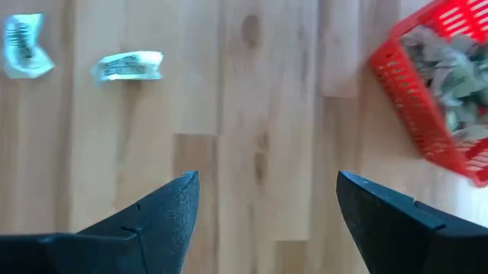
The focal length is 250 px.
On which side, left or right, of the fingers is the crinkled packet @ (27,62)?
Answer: left
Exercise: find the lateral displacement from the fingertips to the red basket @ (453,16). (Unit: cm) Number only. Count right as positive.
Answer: 18
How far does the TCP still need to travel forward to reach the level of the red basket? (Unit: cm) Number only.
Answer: 16
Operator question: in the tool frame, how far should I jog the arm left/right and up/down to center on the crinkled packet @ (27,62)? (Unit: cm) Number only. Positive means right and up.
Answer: -19, 4
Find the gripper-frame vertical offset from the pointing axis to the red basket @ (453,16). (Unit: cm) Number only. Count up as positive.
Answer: 8
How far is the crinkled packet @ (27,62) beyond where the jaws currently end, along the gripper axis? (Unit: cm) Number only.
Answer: 11
